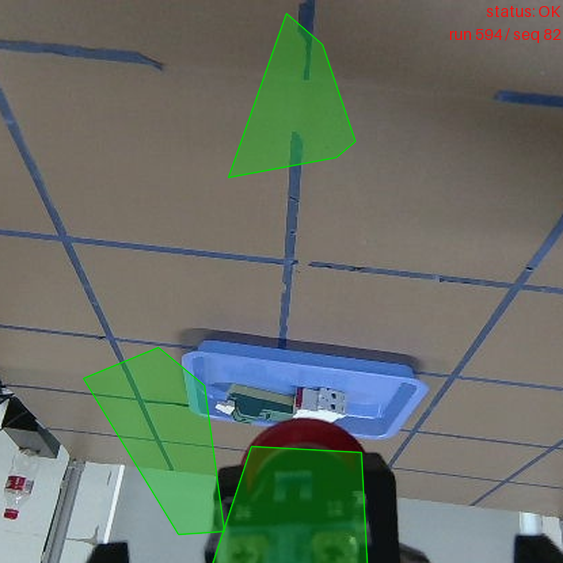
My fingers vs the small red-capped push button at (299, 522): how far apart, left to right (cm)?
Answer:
left by 0.5 cm
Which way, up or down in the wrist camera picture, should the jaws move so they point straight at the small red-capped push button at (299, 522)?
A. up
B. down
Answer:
A
